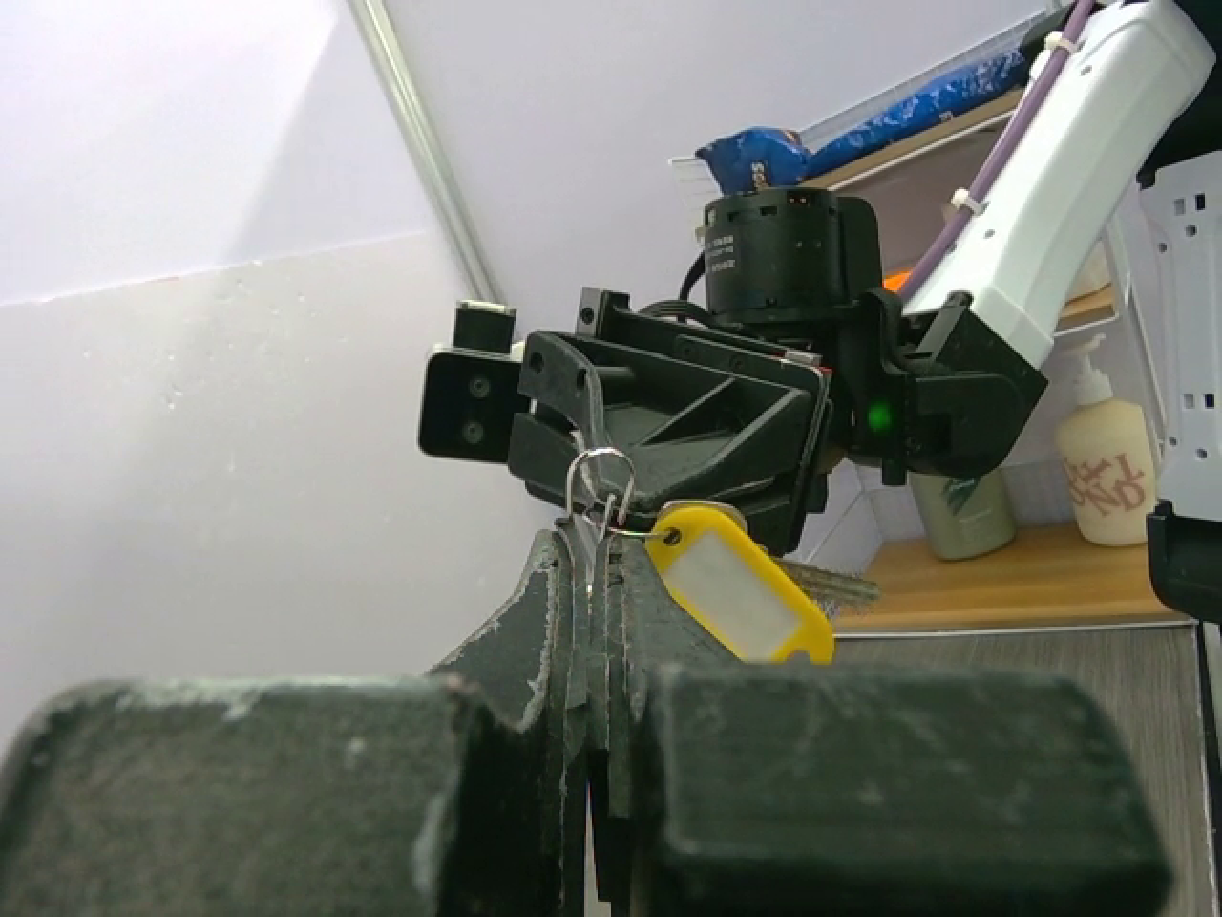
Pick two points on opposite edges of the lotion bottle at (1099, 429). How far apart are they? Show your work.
Actual span ≈ 18.3 cm
Endpoints: (1079, 347), (1128, 543)
Span in the image = √((1128 - 1079)² + (543 - 347)²) = 202 px
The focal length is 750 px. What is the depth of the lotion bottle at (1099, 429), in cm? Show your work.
Depth = focal length × actual span / span in the image = 750 × 18.3 / 202 = 67.9 cm
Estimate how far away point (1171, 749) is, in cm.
45.8
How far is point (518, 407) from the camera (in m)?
0.289
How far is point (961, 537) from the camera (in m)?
0.757
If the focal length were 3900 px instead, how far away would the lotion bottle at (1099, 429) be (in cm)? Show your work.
Depth = focal length × actual span / span in the image = 3900 × 18.3 / 202 = 353.3 cm
